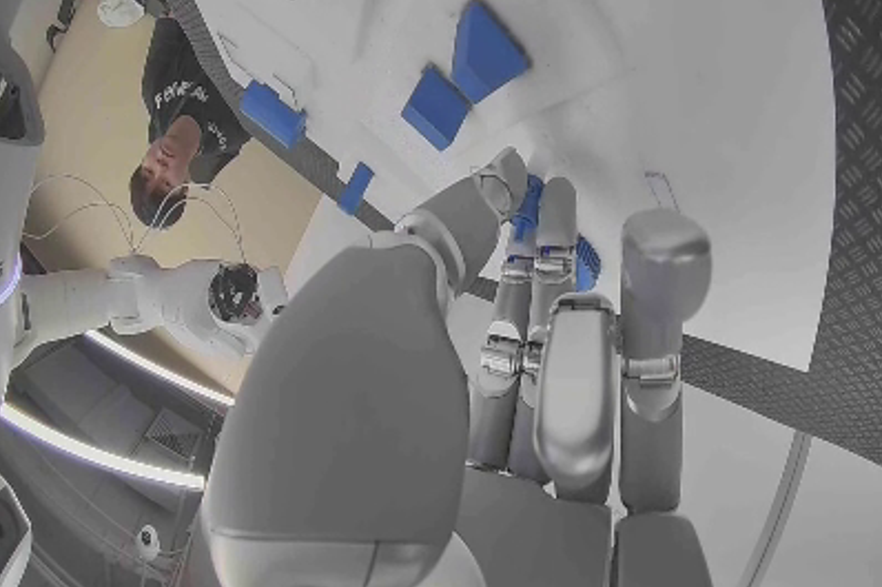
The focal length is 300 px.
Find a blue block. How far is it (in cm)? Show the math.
Position in the image: (486, 56)
Edge pixels: (458, 28), (502, 83)
Size in the image = √((502 − 458)² + (83 − 28)²) = 70 px
True size ≈ 1.8 cm
Depth = focal length × true size ÷ size in the image = 300 × 1.8 ÷ 70 = 7.7 cm
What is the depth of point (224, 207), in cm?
153.9
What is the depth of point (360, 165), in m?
0.23
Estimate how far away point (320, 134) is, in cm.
27.7
